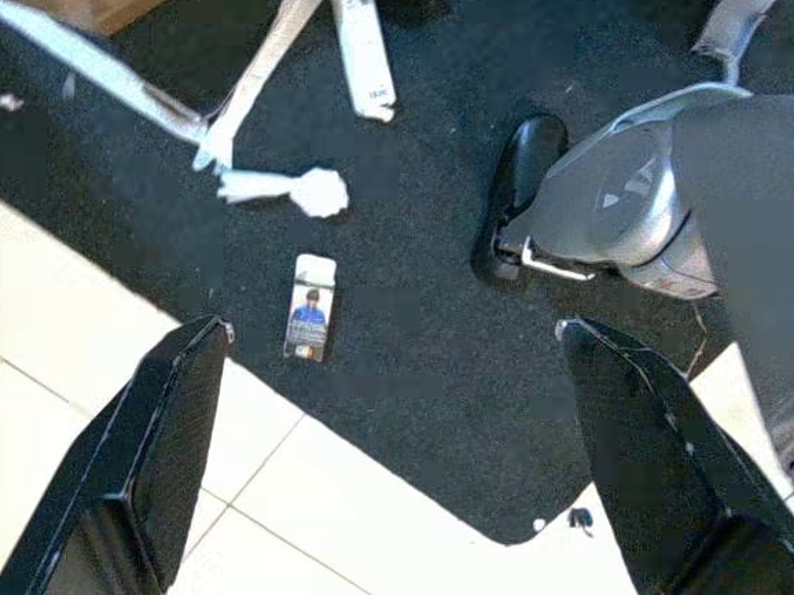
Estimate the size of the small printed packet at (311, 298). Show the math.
Real size ~ 12.1 cm
Endpoints: (303, 357), (318, 257)
Size in pixels = sqrt((318 - 303)**2 + (357 - 257)**2) = 101 px
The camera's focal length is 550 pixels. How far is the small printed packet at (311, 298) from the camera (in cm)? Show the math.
Depth = focal length * real size / size in pixels = 550 * 12.1 / 101 = 65.9 cm
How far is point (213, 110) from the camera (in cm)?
60.4
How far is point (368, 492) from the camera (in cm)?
72.0
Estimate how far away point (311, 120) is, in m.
0.609
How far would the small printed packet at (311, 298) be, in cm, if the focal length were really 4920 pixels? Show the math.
Depth = focal length * real size / size in pixels = 4920 * 12.1 / 101 = 589.4 cm
